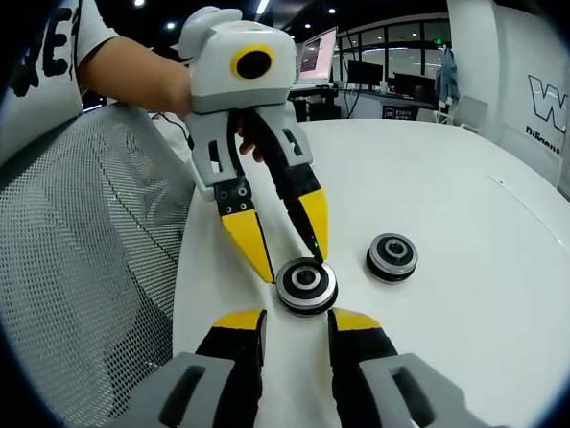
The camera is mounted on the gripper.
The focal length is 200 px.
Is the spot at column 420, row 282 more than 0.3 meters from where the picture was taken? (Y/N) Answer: N
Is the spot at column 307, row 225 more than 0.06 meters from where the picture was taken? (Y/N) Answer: Y
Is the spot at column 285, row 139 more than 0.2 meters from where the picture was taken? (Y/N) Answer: N
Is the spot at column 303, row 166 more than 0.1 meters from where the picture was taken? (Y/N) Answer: Y
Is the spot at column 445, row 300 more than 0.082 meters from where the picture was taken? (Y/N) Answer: Y
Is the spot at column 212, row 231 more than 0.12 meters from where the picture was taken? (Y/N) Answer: Y
